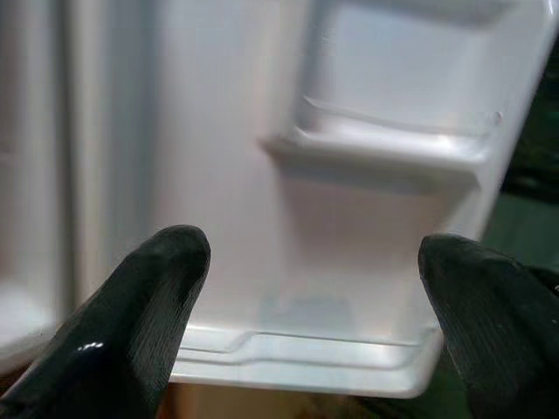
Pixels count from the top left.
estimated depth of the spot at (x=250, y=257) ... 35.2cm.
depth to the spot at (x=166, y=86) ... 28.5cm.
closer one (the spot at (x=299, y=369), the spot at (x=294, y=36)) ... The spot at (x=294, y=36).
